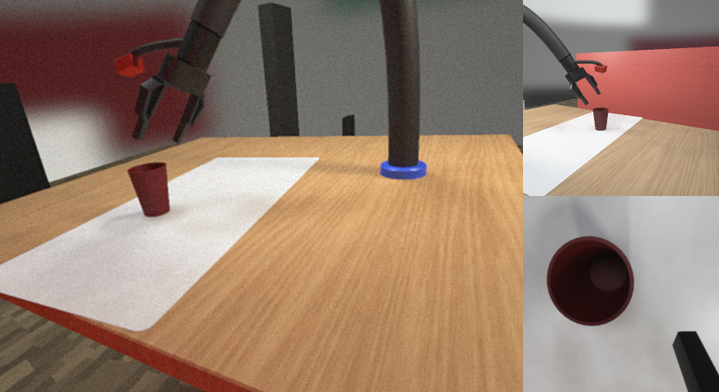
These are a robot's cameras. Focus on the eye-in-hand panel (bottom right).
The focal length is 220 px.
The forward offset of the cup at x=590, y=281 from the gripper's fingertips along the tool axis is 0.12 metres.
